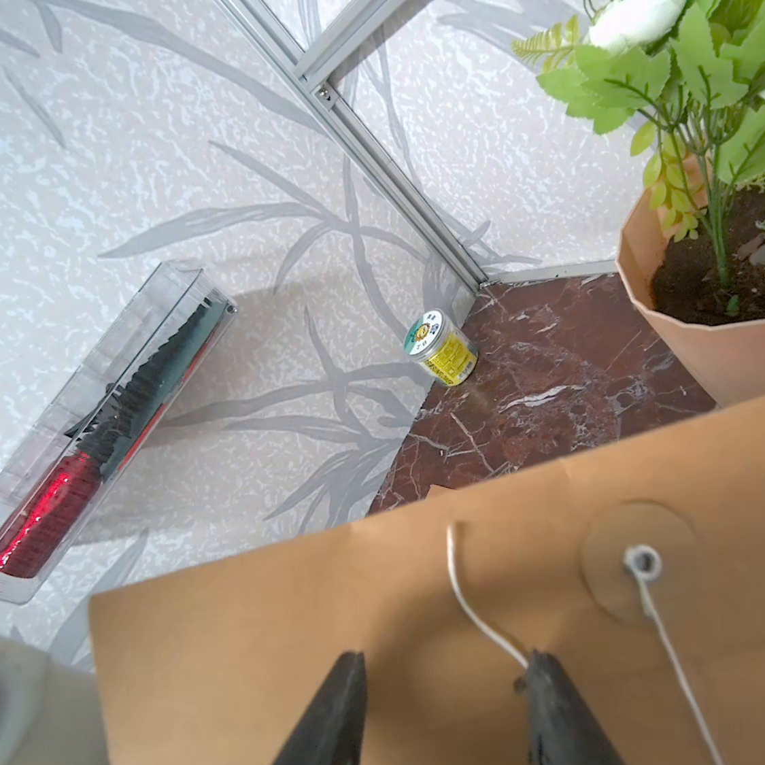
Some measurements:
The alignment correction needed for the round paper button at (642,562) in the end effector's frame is 4.0 cm right and 2.0 cm up.
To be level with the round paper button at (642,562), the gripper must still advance 0.9 cm.
